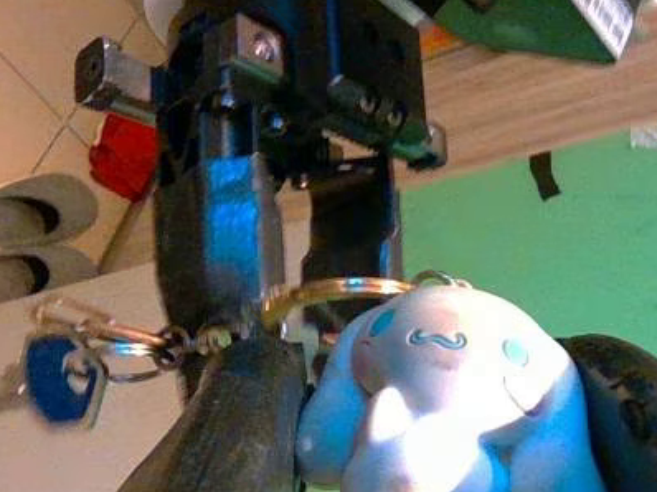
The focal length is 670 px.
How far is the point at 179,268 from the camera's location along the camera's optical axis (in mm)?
128

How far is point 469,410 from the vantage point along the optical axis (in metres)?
0.077

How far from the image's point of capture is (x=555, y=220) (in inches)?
20.00

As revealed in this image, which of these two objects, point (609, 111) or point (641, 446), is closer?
point (641, 446)

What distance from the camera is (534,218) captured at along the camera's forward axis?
0.520m

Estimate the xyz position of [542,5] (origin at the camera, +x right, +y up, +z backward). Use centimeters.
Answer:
(3.4, 3.8, -10.5)

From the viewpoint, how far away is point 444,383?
0.257ft

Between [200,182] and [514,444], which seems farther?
[200,182]

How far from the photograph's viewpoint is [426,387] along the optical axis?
7.9 centimetres

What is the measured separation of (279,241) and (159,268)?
24 mm

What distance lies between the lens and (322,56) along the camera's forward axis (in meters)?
0.135

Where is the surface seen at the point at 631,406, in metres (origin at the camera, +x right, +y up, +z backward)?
(0.036, -0.019, -0.074)

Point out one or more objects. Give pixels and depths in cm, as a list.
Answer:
- white-and-blue plush charm (438, 428): 7.6 cm

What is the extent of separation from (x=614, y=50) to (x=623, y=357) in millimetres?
59

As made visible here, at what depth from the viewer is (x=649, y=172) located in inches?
19.70

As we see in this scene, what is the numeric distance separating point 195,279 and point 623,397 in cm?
7.8

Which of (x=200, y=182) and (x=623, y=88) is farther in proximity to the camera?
(x=623, y=88)

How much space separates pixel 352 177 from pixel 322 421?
8.8cm
